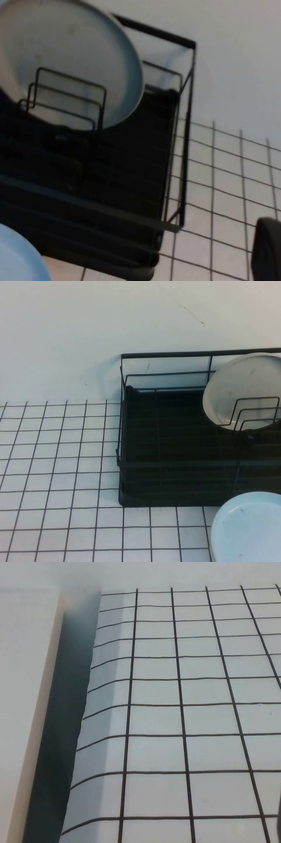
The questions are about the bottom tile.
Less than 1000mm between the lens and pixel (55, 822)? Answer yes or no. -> yes
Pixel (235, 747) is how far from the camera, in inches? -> 14.5in
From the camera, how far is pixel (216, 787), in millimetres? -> 335mm
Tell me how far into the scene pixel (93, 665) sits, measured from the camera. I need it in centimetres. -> 47.7cm
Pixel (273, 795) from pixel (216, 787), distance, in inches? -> 1.8in
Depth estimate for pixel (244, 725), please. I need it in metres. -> 0.389m
